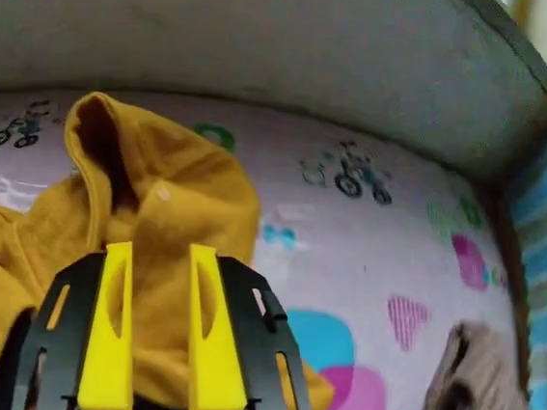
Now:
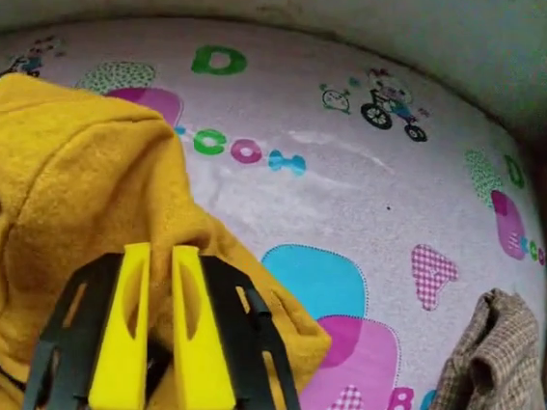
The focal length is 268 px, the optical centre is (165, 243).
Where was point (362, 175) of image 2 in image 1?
[341, 241]
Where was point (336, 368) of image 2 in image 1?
out of view
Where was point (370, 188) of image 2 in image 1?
[349, 252]
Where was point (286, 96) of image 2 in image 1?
[271, 174]
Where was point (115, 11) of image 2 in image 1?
[109, 82]
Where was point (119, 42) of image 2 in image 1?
hidden
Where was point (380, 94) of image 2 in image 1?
[349, 163]
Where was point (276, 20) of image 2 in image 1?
[257, 98]
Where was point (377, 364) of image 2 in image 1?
[370, 401]
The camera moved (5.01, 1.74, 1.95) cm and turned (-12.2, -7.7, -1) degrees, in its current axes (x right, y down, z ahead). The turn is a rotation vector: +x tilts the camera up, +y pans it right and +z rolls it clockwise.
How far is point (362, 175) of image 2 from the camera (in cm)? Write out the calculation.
Same point in image 1: (341, 241)
Lens distortion: too large to triangulate
Estimated depth ≈ 26.2 cm
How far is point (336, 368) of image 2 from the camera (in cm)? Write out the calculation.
Same point in image 1: out of view, so can't triangulate
Estimated depth ≈ 20.8 cm
